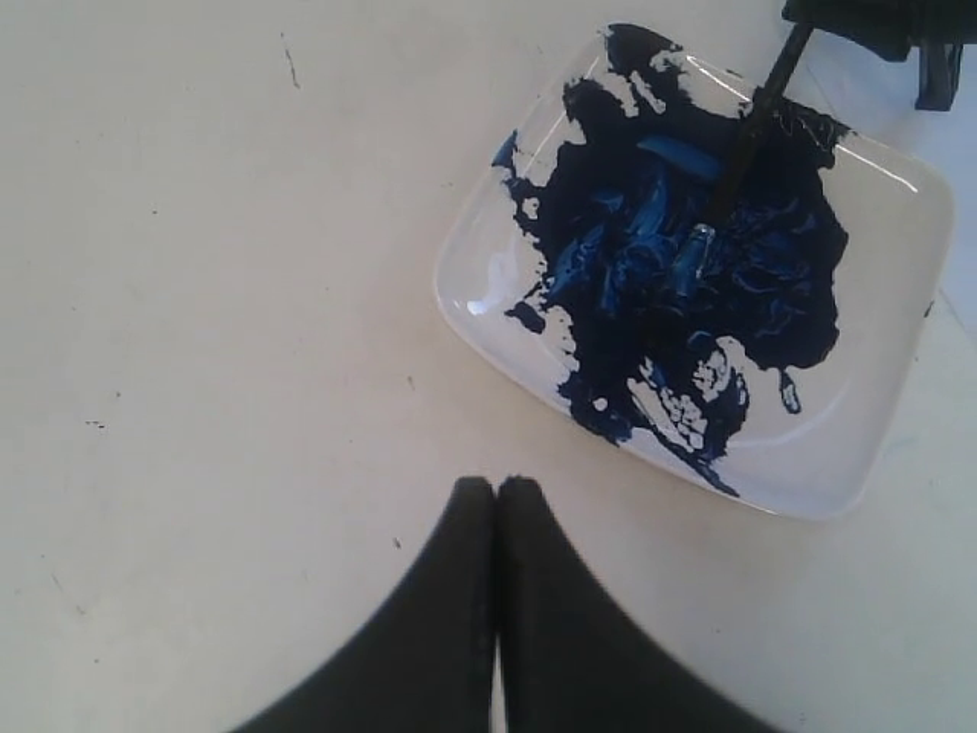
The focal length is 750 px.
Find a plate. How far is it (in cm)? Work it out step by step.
Position in the image: (886, 306)
Endpoints: (492, 169), (907, 369)
Size in pixels = √((907 - 492)² + (369 - 169)²) = 461 px
True size ≈ 24.4 cm
Distance = focal length × true size / size in pixels = 750 × 24.4 / 461 = 39.7 cm
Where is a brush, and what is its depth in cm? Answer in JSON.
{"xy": [756, 115], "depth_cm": 44.1}
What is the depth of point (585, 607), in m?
0.080
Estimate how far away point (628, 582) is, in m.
0.343
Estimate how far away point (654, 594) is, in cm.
34.2
